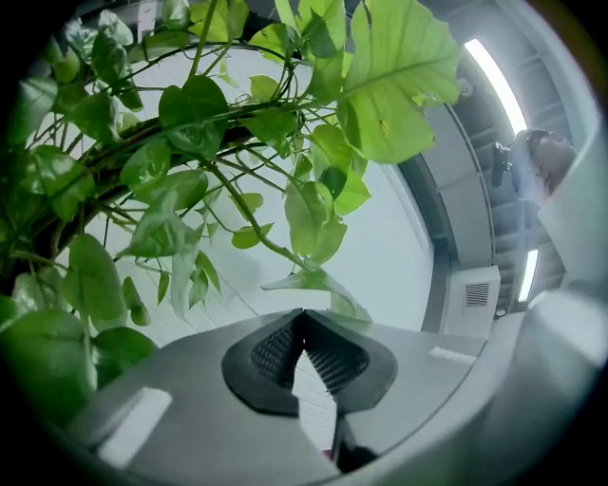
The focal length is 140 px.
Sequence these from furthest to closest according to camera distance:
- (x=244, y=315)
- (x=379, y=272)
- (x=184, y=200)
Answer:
(x=379, y=272) → (x=244, y=315) → (x=184, y=200)

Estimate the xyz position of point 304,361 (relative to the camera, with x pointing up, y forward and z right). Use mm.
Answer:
(-510, 501, 0)

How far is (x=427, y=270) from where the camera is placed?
1.469 m

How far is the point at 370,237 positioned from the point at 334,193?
0.749m

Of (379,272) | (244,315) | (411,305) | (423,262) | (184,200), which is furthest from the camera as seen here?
(423,262)

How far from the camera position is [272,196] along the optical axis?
0.580 metres

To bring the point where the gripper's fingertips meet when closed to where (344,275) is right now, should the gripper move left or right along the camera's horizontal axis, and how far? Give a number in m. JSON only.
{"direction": "right", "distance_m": 0.197}

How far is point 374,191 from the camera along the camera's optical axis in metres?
1.075

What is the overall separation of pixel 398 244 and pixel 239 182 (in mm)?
1249

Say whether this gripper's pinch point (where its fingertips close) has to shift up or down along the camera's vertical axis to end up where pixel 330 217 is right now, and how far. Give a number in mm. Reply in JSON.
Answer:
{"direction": "up", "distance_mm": 88}

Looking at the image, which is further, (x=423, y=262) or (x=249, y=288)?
(x=423, y=262)

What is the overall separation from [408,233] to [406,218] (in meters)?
0.173

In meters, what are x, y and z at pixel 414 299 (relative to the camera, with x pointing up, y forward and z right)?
(-0.570, 1.124, 1.055)

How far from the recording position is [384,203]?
1.121m

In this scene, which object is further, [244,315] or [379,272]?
[379,272]

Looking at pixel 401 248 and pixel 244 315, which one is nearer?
pixel 244 315

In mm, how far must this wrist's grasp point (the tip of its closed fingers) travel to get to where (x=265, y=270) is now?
433

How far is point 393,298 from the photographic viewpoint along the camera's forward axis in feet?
3.039

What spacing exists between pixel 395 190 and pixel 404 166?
28.17 inches

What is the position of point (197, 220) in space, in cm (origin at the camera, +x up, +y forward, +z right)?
(6.6, 42.3, -36.5)

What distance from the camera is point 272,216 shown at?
22.13 inches

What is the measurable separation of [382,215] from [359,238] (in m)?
0.400

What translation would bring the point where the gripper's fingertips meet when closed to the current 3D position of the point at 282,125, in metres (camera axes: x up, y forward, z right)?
(0.226, 0.073, -0.041)

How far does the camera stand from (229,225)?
0.476 m

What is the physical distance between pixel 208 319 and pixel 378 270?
94.3 centimetres

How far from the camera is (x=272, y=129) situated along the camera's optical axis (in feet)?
0.567

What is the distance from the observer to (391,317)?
0.877 meters
